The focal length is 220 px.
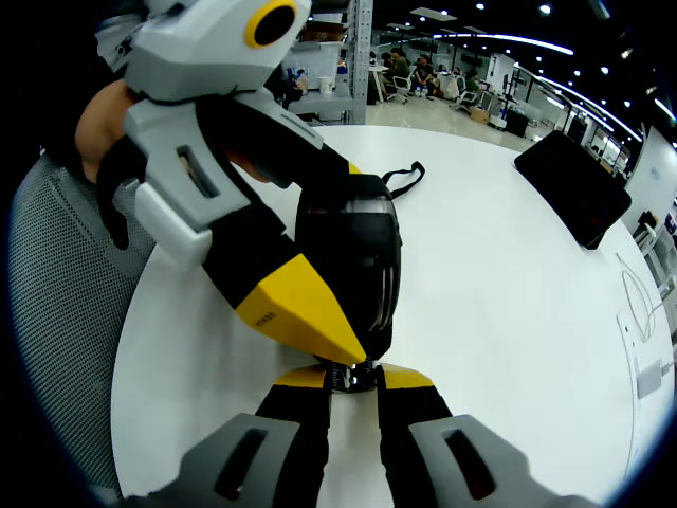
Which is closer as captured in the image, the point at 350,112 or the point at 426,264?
the point at 426,264

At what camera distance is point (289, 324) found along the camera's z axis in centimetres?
6.9

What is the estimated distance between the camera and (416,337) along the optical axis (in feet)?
0.45

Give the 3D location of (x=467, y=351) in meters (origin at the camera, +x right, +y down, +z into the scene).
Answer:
(0.081, 0.062, 0.128)

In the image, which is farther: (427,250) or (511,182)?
(511,182)

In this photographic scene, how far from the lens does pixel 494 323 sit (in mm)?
139

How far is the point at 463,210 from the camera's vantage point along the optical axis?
0.722 ft

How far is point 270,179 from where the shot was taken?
13.3cm

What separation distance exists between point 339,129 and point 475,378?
41.3cm

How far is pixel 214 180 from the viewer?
0.06 metres

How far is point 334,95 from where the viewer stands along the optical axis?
77.3 cm

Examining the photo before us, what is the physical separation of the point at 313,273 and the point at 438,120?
3.86 m

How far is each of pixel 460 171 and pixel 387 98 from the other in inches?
168.54

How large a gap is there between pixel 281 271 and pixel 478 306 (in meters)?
0.15

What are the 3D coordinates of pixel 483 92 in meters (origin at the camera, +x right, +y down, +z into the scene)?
(2.803, -3.429, 2.979)

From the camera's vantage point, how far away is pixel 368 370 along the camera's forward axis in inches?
4.31

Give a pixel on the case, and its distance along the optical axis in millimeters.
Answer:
[354, 259], 81 millimeters

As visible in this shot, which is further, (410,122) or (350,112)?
(410,122)
